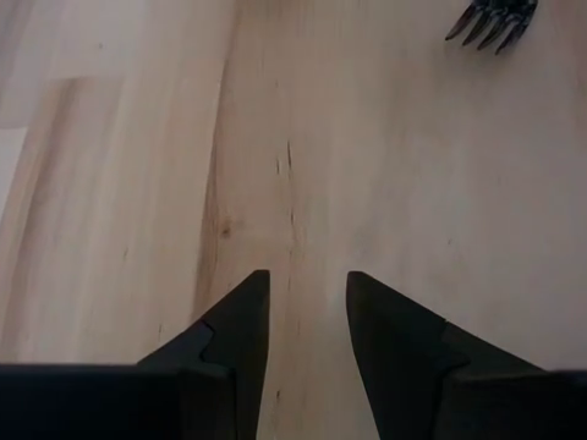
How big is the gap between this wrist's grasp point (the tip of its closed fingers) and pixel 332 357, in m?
0.03

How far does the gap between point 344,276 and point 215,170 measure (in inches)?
2.51

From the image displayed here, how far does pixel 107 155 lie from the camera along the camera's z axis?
0.537 ft

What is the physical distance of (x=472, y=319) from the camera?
0.12 m

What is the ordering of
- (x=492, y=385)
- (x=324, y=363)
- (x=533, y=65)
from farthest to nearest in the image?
(x=533, y=65) > (x=324, y=363) > (x=492, y=385)

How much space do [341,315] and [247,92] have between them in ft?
0.32

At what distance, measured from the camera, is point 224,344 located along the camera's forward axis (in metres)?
0.06

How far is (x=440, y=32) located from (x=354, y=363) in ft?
0.42

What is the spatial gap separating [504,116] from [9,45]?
0.23 metres

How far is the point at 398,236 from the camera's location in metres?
0.13

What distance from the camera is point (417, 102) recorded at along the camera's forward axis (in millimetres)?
148

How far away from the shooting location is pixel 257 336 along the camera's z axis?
0.258 ft

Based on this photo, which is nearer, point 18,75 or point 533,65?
point 533,65

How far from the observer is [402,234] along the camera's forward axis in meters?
0.13

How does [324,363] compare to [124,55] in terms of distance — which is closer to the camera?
[324,363]

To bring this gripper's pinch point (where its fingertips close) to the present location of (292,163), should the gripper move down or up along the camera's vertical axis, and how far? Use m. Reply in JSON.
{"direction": "up", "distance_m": 0.041}

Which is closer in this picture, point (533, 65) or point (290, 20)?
point (533, 65)

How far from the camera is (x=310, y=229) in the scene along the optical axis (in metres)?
0.14

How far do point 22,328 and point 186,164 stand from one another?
0.09 m

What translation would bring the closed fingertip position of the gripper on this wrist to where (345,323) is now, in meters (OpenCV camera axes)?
(0.011, 0.013, 0.016)

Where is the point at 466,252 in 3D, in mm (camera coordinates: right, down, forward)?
(55, 10, 127)

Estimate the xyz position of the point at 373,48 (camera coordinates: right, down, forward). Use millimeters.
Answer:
(32, -68, 159)

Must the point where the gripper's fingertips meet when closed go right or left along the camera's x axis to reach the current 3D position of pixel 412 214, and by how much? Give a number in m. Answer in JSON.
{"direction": "right", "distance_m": 0.034}

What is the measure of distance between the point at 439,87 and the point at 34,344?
17.7cm

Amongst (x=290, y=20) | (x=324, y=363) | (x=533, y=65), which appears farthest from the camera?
(x=290, y=20)

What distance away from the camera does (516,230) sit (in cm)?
12.7

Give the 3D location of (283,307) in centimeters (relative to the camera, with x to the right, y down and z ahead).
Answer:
(-0.4, 2.9, 13.1)
